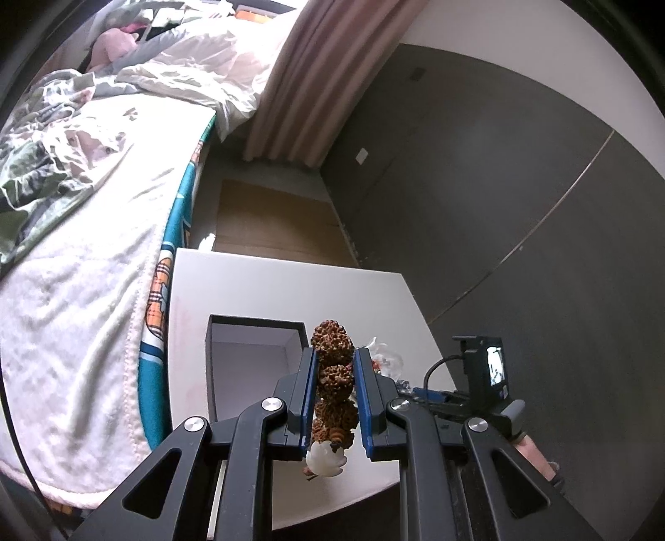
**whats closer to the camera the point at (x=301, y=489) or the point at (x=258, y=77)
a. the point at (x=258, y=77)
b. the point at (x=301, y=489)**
b

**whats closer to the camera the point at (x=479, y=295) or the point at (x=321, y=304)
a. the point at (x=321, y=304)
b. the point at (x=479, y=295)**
a

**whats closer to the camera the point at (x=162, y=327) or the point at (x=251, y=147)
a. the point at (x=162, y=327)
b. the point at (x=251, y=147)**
a

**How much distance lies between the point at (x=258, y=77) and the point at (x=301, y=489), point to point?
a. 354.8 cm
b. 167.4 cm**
b

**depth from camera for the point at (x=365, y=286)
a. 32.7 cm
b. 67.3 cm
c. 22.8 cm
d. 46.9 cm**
d

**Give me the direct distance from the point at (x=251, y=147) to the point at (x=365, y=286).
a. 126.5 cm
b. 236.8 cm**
a

